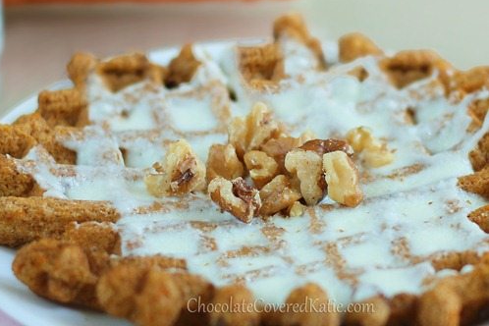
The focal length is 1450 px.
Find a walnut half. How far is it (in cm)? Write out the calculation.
Location: (177, 172)
Edges: (149, 192), (196, 157)
Size in pixels = sqrt((196 - 149)^2 + (192 - 157)^2) = 59 px
True size ≈ 1.8 cm
Depth = focal length * true size / size in pixels = 1450 * 1.8 / 59 = 44.2 cm
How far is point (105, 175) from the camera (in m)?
0.45
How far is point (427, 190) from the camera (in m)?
0.44
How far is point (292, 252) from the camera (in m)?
0.42
